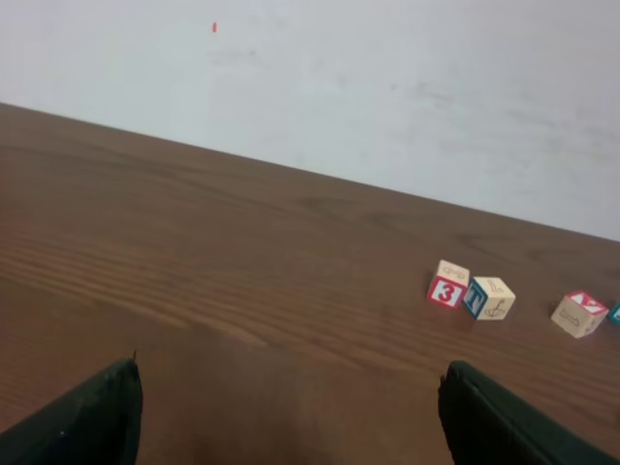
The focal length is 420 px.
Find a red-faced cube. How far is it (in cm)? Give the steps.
Location: (448, 286)
Opposite edges: (441, 303), (457, 266)
Size in pixels = sqrt((457 - 441)^2 + (303 - 266)^2) = 40 px
True size ≈ 3.9 cm
Distance from the camera = focal length * true size / size in pixels = 420 * 3.9 / 40 = 41.0 cm
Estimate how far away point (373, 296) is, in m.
0.396
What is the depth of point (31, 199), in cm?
43.2
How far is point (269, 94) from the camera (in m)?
0.571
